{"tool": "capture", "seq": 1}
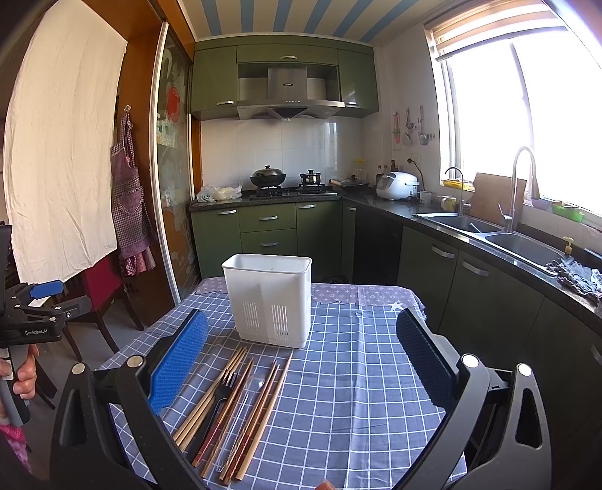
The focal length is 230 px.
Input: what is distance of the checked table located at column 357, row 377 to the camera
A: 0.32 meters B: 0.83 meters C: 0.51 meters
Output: A: 0.32 meters
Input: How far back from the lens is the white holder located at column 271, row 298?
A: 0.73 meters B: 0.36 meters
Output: B: 0.36 meters
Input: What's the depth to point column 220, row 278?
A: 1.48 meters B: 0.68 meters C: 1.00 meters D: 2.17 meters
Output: B: 0.68 meters
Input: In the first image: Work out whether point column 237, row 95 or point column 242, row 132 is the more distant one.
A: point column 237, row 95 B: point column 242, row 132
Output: B: point column 242, row 132
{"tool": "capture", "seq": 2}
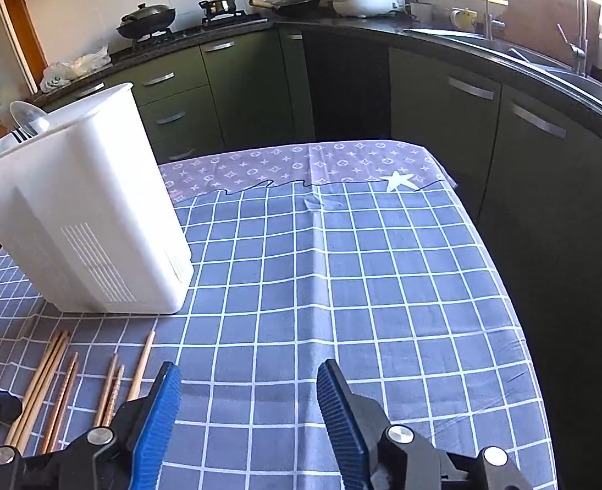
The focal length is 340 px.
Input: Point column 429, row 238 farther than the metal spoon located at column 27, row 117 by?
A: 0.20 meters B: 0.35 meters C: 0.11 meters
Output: C: 0.11 meters
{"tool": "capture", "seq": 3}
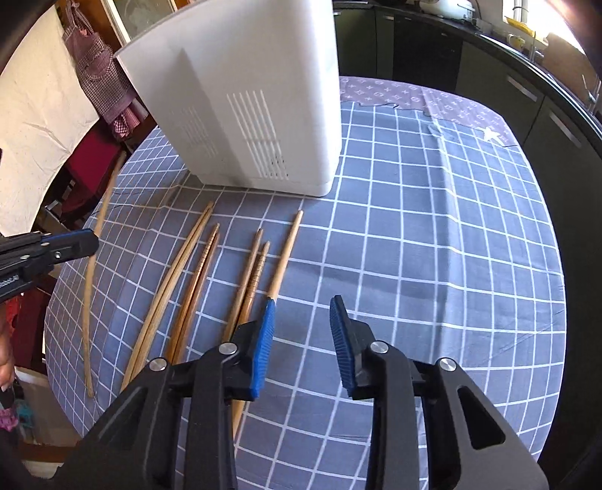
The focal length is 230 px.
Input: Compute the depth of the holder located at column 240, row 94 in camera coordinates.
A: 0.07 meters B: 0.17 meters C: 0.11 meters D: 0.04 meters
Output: C: 0.11 meters
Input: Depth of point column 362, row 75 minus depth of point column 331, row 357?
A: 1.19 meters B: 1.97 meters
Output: A: 1.19 meters
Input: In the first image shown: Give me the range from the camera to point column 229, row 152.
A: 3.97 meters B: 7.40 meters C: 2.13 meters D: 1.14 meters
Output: C: 2.13 meters
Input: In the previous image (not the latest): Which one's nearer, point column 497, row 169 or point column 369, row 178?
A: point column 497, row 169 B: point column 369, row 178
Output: B: point column 369, row 178
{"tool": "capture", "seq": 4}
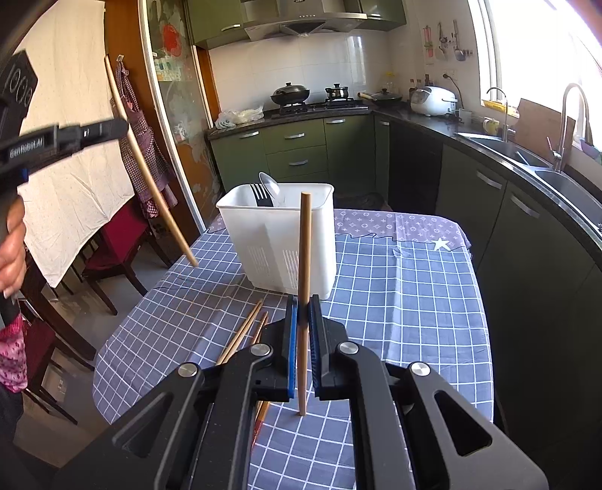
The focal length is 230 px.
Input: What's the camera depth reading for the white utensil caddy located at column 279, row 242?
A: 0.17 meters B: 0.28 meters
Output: B: 0.28 meters
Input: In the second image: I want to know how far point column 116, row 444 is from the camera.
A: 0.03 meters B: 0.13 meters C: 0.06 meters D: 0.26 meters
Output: C: 0.06 meters
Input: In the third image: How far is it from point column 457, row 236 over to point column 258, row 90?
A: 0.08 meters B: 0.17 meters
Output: B: 0.17 meters
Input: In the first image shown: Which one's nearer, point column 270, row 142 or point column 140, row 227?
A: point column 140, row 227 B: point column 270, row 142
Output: A: point column 140, row 227
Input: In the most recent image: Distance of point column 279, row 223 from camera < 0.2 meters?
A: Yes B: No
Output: B: No
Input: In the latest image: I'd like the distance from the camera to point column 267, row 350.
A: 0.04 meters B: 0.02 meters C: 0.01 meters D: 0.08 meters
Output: D: 0.08 meters
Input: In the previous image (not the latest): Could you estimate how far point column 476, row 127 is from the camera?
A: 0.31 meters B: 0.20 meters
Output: B: 0.20 meters
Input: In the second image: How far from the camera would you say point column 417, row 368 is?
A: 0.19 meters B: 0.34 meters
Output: A: 0.19 meters
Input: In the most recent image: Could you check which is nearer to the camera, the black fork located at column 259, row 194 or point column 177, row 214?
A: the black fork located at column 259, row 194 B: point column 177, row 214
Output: A: the black fork located at column 259, row 194
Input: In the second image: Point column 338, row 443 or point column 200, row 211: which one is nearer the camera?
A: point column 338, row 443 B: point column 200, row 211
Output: A: point column 338, row 443
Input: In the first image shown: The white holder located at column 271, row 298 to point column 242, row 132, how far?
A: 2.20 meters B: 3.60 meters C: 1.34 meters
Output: A: 2.20 meters
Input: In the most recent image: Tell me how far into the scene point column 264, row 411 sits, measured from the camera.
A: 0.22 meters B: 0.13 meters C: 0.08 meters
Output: A: 0.22 meters
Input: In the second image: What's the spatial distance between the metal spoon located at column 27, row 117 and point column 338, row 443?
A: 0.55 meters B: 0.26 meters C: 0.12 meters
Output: B: 0.26 meters
